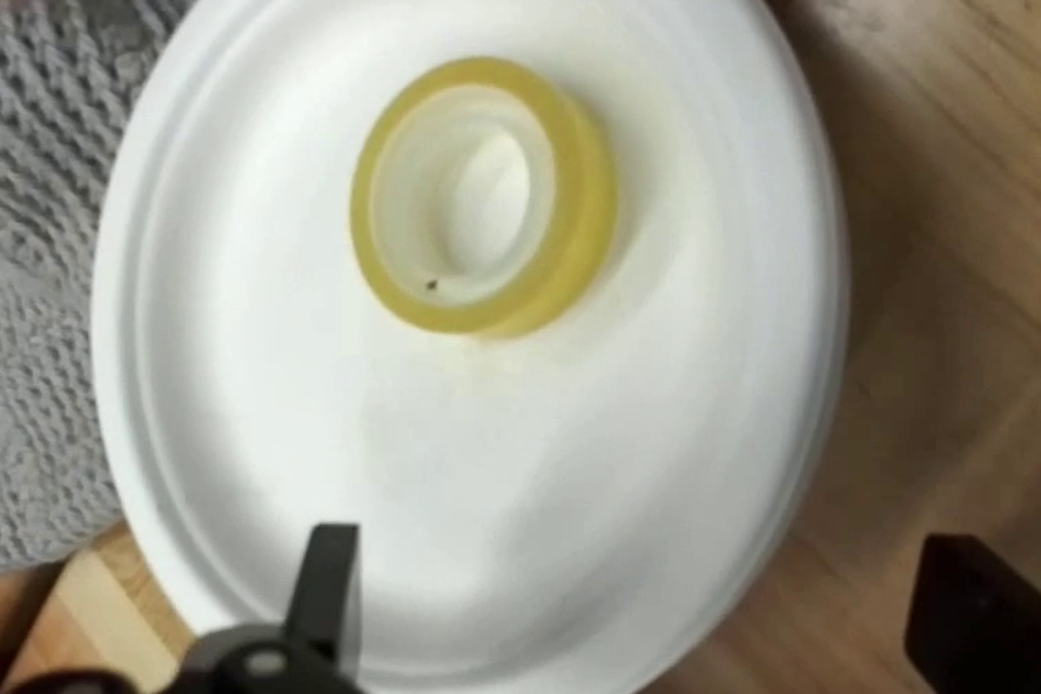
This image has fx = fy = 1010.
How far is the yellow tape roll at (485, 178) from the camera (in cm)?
16.1
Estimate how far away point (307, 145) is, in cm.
19.5
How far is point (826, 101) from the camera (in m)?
0.170
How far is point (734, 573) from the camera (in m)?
0.147
